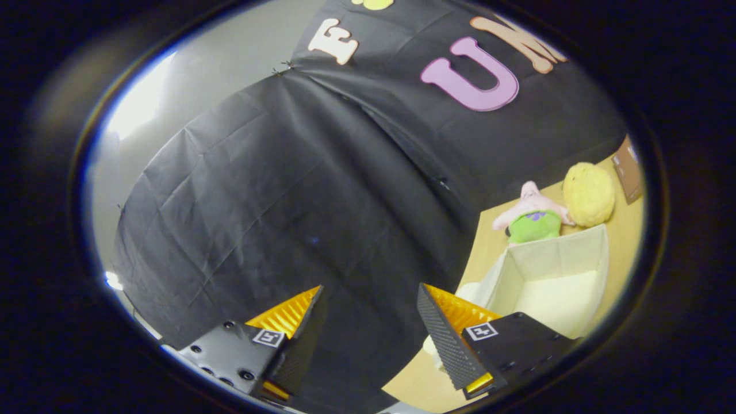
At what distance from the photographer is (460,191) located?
2.386ft

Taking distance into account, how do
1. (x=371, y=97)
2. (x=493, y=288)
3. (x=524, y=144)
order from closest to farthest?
(x=493, y=288), (x=524, y=144), (x=371, y=97)

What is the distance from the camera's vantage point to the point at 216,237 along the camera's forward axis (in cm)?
45.0

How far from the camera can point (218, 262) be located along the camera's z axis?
1.427ft

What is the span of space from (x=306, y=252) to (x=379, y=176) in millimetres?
412

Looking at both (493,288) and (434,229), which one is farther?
(434,229)

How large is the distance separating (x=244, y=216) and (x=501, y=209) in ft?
2.856

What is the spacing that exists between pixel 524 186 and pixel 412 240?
1.588 ft

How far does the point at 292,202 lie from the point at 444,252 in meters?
0.655

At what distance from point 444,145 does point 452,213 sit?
1.109ft

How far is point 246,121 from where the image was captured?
0.539 metres

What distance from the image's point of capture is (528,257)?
0.236 m

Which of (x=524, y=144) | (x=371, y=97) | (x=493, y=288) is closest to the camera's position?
(x=493, y=288)

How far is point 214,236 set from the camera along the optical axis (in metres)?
0.448

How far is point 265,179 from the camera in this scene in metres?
0.546

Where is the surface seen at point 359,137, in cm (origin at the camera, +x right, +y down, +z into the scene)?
(-5.2, -34.3, 68.0)

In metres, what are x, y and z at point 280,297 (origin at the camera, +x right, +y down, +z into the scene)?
(-0.285, 0.293, 0.478)

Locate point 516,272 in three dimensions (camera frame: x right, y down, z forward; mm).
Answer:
(261, 122, 255)

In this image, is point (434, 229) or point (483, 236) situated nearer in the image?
point (483, 236)

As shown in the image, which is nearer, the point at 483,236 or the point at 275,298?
the point at 275,298

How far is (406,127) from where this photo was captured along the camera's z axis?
66.8 centimetres

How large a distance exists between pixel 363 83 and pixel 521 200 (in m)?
0.776

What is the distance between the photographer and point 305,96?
2.130 feet
